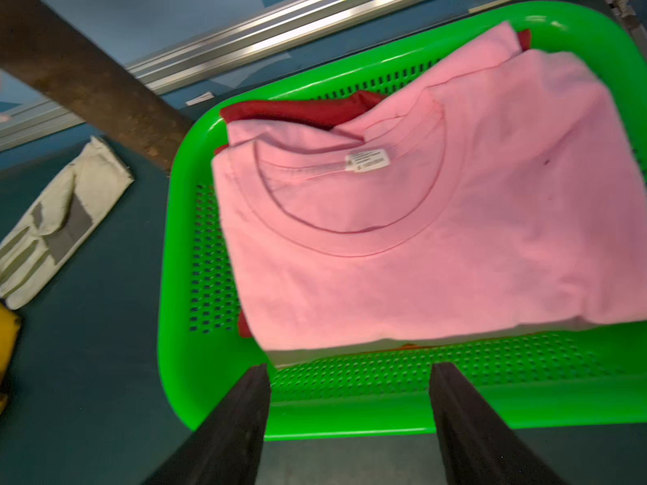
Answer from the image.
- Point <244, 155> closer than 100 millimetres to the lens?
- nope
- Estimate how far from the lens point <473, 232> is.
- 201 millimetres
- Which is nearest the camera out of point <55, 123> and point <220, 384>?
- point <220, 384>
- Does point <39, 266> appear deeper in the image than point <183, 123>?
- yep
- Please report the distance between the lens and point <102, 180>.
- 443 millimetres
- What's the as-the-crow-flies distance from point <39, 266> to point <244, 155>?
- 429 millimetres
